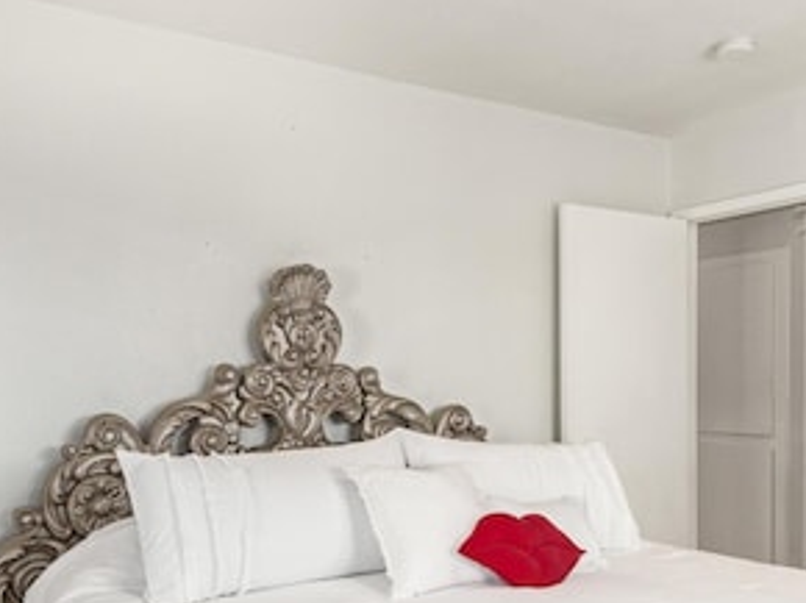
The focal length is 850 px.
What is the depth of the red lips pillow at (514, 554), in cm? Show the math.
Edge pixels: (458, 550), (585, 550)
Actual size: about 34.5 cm
Size in the image = 585 - 458 = 127 px
Depth = focal length * actual size / size in the image = 850 * 34.5 / 127 = 230.9 cm
